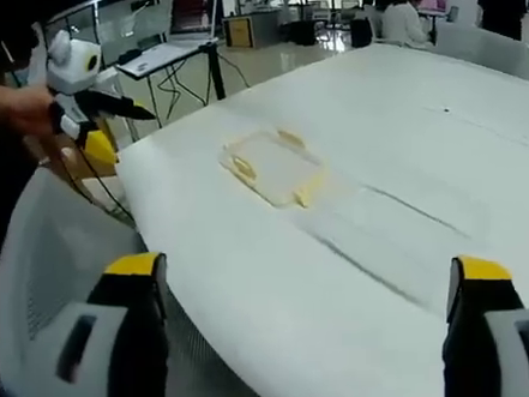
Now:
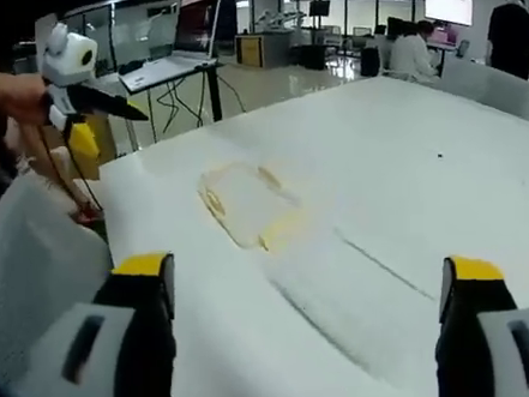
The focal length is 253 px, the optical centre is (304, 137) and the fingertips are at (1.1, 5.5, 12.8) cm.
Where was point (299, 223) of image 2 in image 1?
[327, 180]
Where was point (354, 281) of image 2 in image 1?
[391, 225]
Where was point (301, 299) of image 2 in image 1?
[343, 246]
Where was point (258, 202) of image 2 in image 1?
[286, 164]
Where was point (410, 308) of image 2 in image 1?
[445, 245]
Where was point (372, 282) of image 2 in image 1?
[407, 224]
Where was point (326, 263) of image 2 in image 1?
[362, 212]
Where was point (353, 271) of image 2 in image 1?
[388, 216]
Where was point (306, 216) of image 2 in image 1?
[332, 174]
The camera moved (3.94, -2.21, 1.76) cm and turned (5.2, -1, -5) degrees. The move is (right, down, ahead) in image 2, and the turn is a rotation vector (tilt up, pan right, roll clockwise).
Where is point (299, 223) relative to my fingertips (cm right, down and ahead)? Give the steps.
Match in image 1: (327, 180)
Lens distortion: small
Without the rotation = (327, 180) rotated by (-5.2, 1, 5) degrees = (327, 206)
Disparity in x = 327 - 299 = 28 px
Pixels from centre = 327 - 304 = 23 px
Depth = (focal length × move right - pixels from centre × move ahead) / disparity = (253 × 3.94 - 23 × 1.76) / 28 = (996.82 - 40.48) / 28 = 956.34 / 28 = 34.2 cm
Right of the camera ≈ -0.7 cm
Down from the camera ≈ 12.1 cm
From the fingertips = (right, down, depth) - fingertips = (-0.7, 12.1, 34.2) - (1.1, 5.5, 12.8) = (-1.8, 6.6, 21.4) cm
Between the fingers? no
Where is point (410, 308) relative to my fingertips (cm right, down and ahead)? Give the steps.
Match in image 1: (445, 245)
Lens distortion: large, but it has little effect on this depth
Without the rotation = (445, 245) rotated by (-5.2, 1, 5) degrees = (446, 288)
Disparity in x = 446 - 410 = 36 px
Pixels from centre = 446 - 304 = 142 px
Depth = (focal length × move right - pixels from centre × move ahead) / disparity = (253 × 3.94 - 142 × 1.76) / 36 = (996.82 - 249.92) / 36 = 746.9 / 36 = 20.7 cm
Right of the camera ≈ 11.2 cm
Down from the camera ≈ 18.2 cm
From the fingertips = (right, down, depth) - fingertips = (11.2, 18.2, 20.7) - (1.1, 5.5, 12.8) = (10.1, 12.7, 7.9) cm
Between the fingers? no
